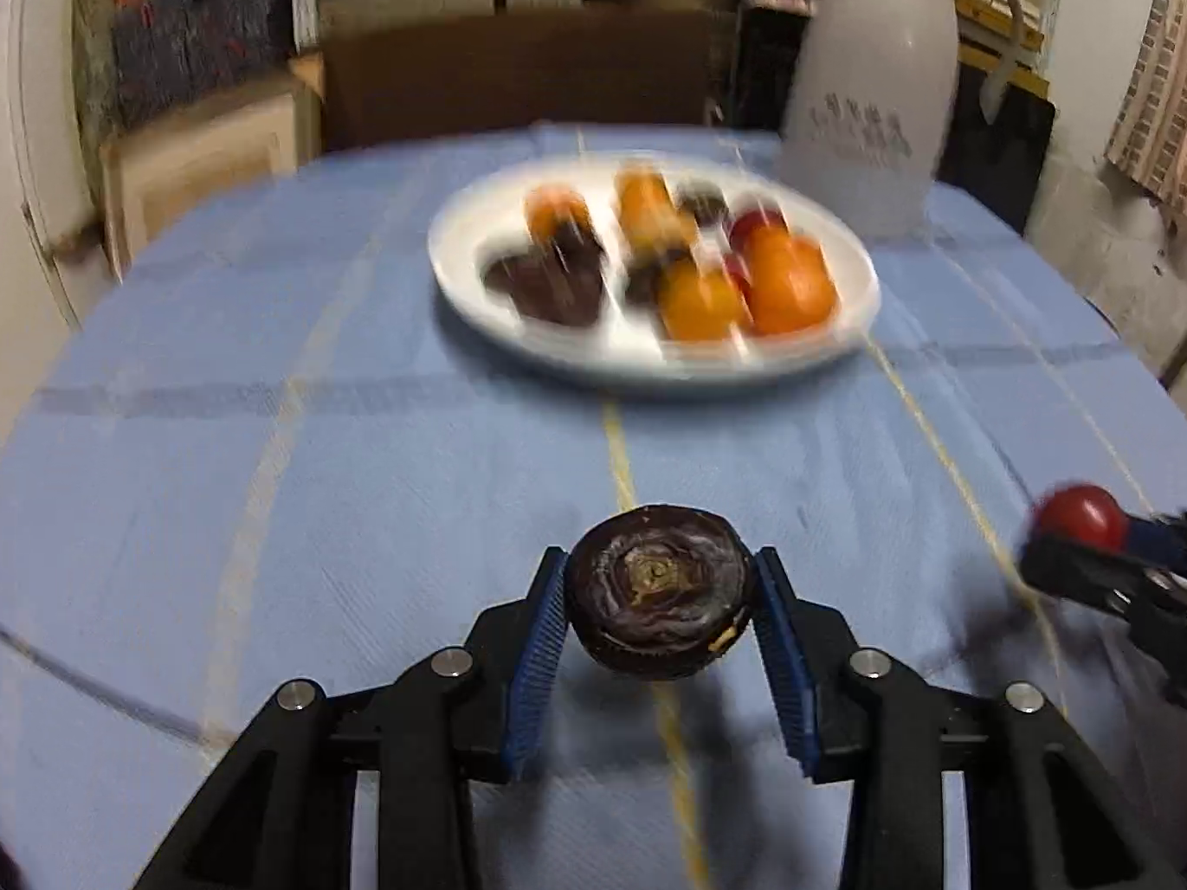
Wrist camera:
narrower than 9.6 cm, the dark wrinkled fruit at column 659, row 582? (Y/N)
Y
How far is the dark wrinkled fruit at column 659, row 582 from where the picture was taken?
10.6 cm
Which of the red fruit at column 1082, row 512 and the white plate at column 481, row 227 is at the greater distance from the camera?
The white plate
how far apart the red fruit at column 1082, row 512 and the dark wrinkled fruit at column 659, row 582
12.9 cm
